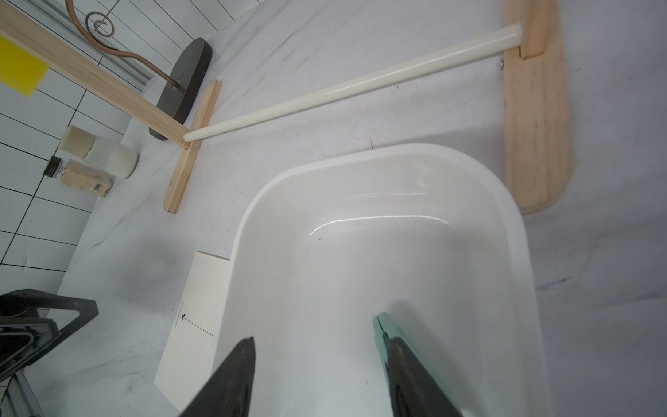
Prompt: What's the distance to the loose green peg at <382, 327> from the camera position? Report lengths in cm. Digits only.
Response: 15.0

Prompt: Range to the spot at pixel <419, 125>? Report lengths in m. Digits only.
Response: 0.205

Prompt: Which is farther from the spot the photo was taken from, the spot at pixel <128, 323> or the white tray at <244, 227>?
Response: spot at pixel <128, 323>

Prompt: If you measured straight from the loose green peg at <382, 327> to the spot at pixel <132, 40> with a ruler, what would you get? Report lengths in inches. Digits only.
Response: 33.9

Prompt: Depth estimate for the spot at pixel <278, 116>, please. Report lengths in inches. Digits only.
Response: 11.7

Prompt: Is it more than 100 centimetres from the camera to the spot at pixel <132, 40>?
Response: No

